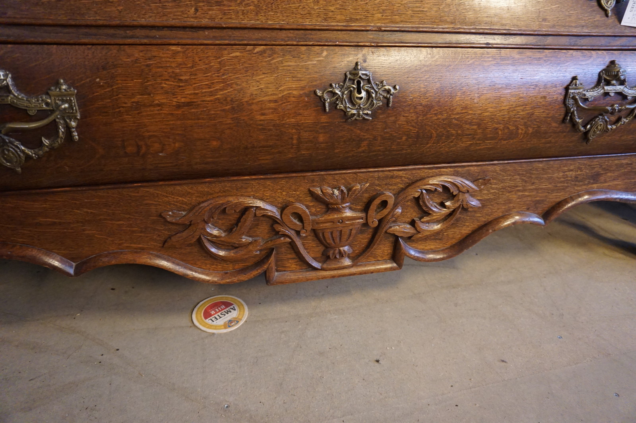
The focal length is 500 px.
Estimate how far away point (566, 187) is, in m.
0.909
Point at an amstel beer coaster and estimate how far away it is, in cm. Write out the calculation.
Position in the image: (219, 313)
Endpoints: (192, 318), (247, 310)
Apparent span = sqrt((247 - 192)^2 + (318 - 310)^2) = 56 px
True span: about 10.3 cm
Distance = focal length * true span / apparent span = 500 * 10.3 / 56 = 92.0 cm
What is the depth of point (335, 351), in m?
0.861
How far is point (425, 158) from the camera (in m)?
0.816
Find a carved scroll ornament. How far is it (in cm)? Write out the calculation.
Position in the image: (324, 224)
Endpoints: (167, 240), (479, 204)
Apparent span = sqrt((479 - 167)^2 + (240 - 204)^2) = 314 px
True span: about 51.8 cm
Distance = focal length * true span / apparent span = 500 * 51.8 / 314 = 82.5 cm
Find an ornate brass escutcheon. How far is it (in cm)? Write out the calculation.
Position in the image: (357, 94)
Endpoints: (316, 95), (399, 88)
Apparent span = sqrt((399 - 316)^2 + (95 - 88)^2) = 83 px
True span: about 12.0 cm
Distance = focal length * true span / apparent span = 500 * 12.0 / 83 = 72.3 cm
